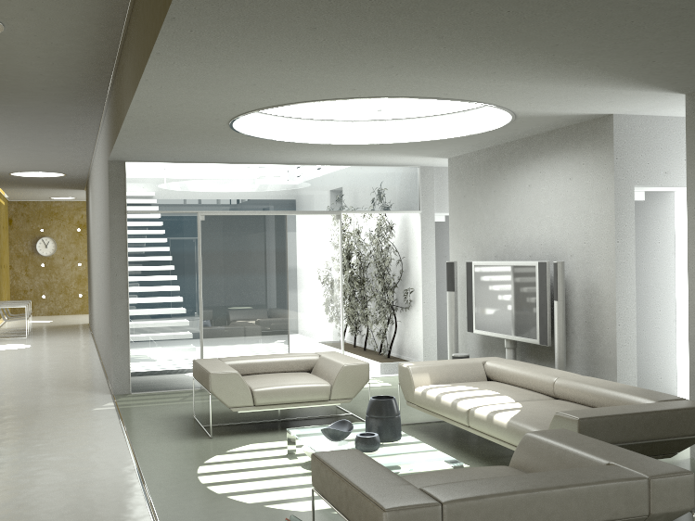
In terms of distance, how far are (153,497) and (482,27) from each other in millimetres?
3548

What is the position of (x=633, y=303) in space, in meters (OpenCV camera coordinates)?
(2.42, 0.37, 6.99)

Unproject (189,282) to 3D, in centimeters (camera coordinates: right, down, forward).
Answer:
(-187, 26, 973)

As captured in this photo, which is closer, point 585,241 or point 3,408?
point 585,241

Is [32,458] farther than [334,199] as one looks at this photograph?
No

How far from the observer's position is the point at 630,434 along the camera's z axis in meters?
4.95

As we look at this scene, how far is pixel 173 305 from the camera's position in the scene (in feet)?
31.7

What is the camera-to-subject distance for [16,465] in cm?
623

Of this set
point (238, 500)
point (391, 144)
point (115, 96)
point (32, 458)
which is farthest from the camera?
point (391, 144)

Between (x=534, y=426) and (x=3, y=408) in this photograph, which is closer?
(x=534, y=426)

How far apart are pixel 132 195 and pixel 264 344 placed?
2.37 meters

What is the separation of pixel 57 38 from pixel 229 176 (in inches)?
143

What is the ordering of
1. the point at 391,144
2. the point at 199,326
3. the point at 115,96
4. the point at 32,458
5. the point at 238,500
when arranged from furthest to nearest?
the point at 199,326, the point at 391,144, the point at 115,96, the point at 32,458, the point at 238,500

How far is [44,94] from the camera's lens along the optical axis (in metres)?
8.54

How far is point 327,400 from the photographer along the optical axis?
739 centimetres

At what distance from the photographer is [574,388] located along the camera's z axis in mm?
6126

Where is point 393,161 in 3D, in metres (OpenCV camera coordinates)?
(0.57, -1.21, 10.14)

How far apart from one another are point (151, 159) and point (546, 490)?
23.3ft

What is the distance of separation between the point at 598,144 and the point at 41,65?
4.94 m

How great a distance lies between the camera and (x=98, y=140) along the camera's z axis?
38.7 feet

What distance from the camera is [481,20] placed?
4.07 metres

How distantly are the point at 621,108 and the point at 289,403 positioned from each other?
3741 mm

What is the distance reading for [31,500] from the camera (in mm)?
5326
